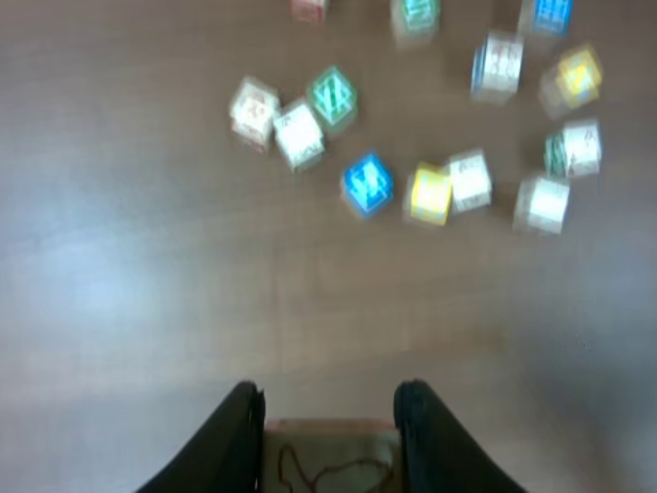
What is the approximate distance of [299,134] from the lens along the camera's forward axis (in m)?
0.342

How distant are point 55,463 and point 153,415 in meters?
0.086

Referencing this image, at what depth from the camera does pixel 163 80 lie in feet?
1.205

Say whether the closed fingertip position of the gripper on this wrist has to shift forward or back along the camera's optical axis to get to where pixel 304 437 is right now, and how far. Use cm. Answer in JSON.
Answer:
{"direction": "back", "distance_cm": 1.9}

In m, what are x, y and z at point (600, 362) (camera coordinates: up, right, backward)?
(-0.101, 0.237, -0.382)

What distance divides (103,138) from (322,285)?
216mm

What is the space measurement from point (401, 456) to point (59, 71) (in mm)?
410

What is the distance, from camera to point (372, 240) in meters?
0.373

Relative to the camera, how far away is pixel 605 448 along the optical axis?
38.1 cm

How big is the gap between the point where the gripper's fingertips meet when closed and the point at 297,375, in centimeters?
28.3

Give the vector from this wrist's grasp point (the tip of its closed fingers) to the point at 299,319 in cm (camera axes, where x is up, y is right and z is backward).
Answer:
(-2.7, -2.4, -27.4)

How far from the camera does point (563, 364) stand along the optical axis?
1.246 feet

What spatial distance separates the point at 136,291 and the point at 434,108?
292 mm

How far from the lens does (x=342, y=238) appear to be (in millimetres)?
372

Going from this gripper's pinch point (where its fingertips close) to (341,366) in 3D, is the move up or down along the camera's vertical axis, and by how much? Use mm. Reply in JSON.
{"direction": "down", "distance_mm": 66}

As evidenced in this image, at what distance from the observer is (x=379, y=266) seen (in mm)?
373

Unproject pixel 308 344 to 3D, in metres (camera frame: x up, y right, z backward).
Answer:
(-0.081, -0.016, -0.369)

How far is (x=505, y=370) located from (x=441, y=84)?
251mm

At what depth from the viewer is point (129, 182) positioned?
36.4 cm

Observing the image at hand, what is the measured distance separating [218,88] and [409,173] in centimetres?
17.5

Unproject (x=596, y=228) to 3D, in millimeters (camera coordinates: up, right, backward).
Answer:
(16, 234, -384)

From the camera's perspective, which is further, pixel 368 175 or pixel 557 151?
pixel 557 151

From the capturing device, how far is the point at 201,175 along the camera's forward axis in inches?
14.46

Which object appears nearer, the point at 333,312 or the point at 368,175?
the point at 368,175
